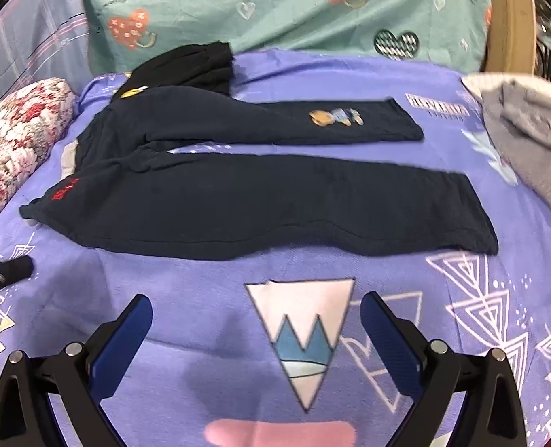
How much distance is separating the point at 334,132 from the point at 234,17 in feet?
1.506

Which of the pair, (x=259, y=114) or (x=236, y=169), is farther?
(x=259, y=114)

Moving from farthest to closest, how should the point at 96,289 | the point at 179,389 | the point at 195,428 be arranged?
the point at 96,289, the point at 179,389, the point at 195,428

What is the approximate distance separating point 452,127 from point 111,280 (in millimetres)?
591

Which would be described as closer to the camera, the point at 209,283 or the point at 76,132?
the point at 209,283

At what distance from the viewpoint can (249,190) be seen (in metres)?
0.271

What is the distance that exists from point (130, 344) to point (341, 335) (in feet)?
0.453

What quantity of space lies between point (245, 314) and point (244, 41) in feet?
2.103

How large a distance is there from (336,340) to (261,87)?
466 millimetres

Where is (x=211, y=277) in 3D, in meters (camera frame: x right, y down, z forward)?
(-0.055, 0.047, 0.208)

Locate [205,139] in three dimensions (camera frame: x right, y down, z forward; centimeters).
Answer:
(-10.4, -12.8, 35.1)

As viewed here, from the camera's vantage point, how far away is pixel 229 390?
0.132m

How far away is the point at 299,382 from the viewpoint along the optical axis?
0.136m

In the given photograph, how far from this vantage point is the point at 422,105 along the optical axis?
404mm

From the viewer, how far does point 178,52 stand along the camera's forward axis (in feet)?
1.363

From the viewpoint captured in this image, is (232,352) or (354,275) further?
(354,275)

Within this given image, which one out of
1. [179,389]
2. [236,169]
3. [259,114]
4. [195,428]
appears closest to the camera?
[195,428]

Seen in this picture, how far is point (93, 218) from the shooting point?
252 mm

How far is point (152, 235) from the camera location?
0.240 meters

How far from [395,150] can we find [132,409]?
1.340 ft

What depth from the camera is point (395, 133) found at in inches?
12.99

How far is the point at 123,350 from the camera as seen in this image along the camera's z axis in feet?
0.234

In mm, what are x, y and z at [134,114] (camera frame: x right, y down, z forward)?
(-238, -187, 345)
